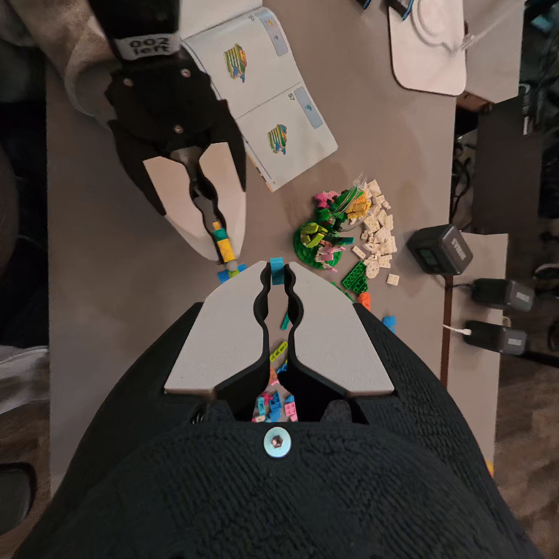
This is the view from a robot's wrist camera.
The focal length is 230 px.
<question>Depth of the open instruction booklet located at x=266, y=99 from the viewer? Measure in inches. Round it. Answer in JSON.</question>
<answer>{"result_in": 12}</answer>
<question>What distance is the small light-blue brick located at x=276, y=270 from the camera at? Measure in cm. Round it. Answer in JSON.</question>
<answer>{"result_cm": 14}</answer>
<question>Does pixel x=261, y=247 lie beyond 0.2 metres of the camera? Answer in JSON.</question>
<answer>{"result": true}</answer>
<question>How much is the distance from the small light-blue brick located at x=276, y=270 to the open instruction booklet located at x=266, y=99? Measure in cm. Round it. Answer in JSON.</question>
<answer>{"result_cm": 29}</answer>
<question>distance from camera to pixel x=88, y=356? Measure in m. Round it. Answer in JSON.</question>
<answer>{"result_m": 0.26}</answer>
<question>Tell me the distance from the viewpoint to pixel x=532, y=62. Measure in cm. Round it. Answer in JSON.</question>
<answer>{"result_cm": 168}</answer>
